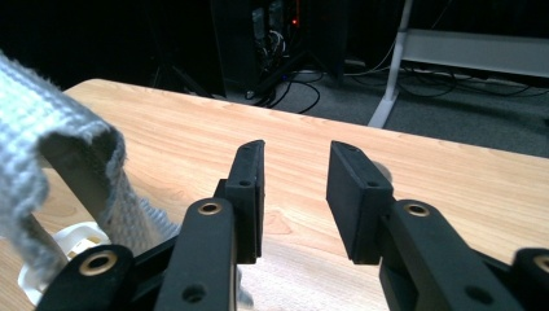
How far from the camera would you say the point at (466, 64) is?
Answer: around 124.8 centimeters
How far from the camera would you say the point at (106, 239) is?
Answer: around 23.8 centimeters
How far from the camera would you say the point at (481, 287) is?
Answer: around 5.1 centimeters
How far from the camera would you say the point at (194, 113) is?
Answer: around 41.1 centimeters
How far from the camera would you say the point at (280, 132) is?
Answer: around 35.4 centimeters
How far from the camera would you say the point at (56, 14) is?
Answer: around 104.4 centimeters
